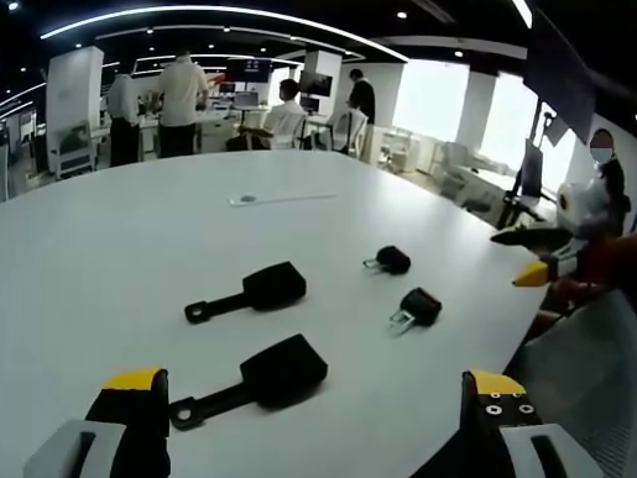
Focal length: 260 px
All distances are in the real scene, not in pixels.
The vector from point column 465, row 88 to point column 254, row 85 has a length of 3.77 metres.
Seen from the camera, point column 325, row 42 lies at a depth of 4.71 metres.
Relative to the camera, point column 317, row 285 sits at a depth of 0.38 metres.
The actual distance between point column 317, row 285 and point column 392, row 110 is close to 5.72 metres.
Looking through the camera, point column 254, row 85 is about 3.09 metres away.
